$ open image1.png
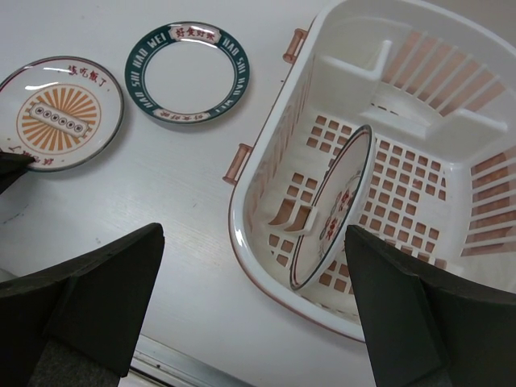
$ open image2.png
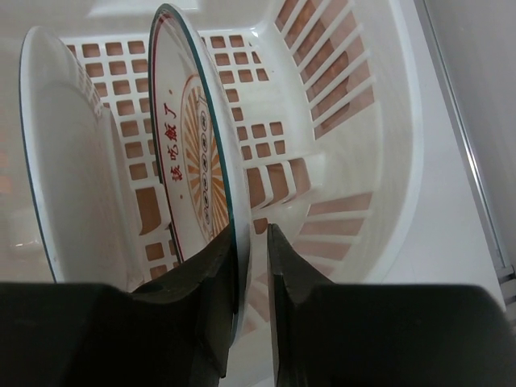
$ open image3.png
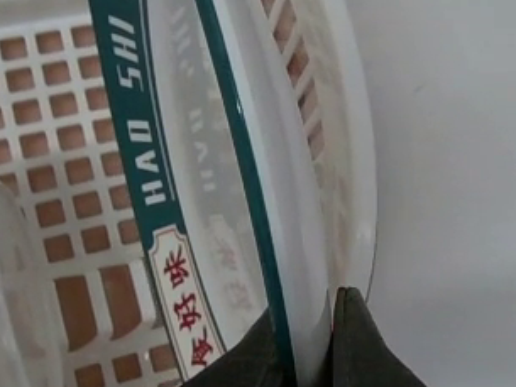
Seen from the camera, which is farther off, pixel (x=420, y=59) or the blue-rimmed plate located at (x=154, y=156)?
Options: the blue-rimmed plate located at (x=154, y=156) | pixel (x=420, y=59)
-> pixel (x=420, y=59)
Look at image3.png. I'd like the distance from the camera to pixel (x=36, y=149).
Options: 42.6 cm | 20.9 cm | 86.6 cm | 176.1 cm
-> 42.6 cm
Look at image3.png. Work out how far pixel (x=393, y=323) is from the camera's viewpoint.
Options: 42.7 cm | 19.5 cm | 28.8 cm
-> 42.7 cm
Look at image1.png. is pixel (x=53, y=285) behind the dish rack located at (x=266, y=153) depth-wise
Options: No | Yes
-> No
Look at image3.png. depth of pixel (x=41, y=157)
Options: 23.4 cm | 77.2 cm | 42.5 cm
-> 42.5 cm
